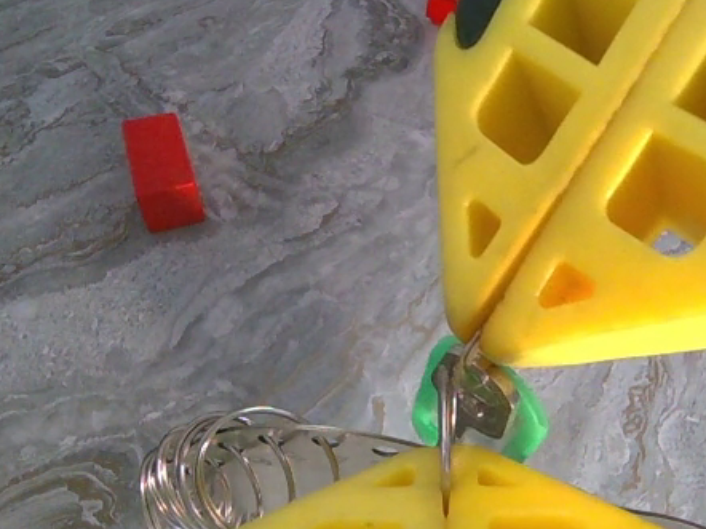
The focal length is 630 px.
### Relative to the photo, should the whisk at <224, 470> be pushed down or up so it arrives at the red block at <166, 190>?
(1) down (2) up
(2) up

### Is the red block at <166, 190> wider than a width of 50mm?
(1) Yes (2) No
(2) No

